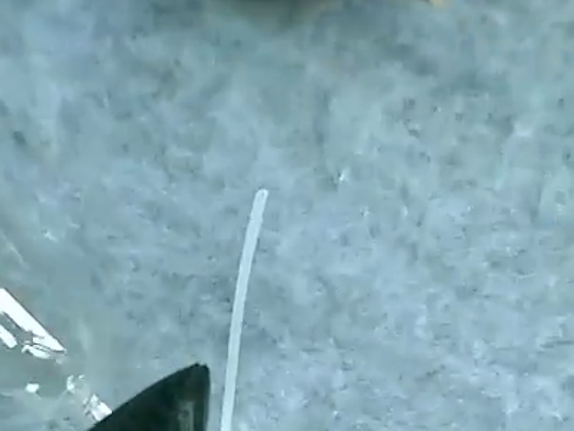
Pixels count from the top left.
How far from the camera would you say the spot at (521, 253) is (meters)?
0.172 m.
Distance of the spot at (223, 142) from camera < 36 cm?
Yep.
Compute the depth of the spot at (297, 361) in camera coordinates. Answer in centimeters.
18.7 cm.
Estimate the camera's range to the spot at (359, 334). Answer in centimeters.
18.3 cm.
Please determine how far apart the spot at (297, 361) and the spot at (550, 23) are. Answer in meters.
0.108 m.
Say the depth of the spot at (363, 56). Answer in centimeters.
15.4 cm.
